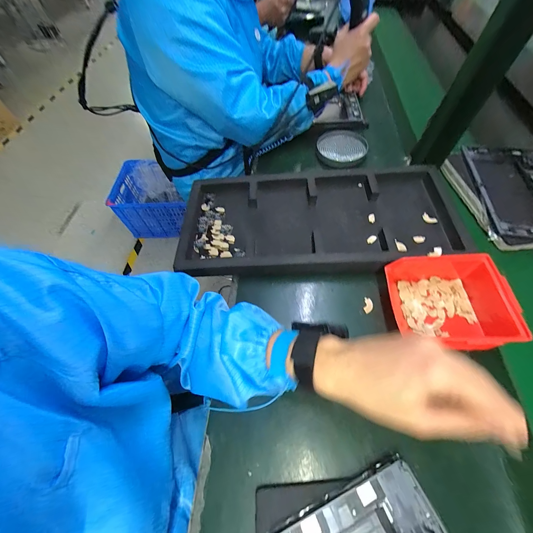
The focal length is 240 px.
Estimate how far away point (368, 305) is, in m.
0.38
